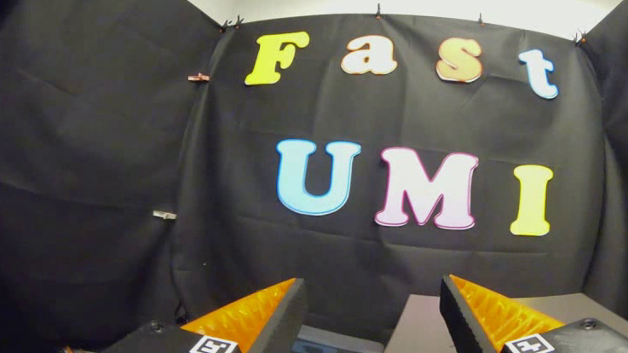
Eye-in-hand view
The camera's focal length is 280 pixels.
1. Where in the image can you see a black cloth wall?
(412,249)
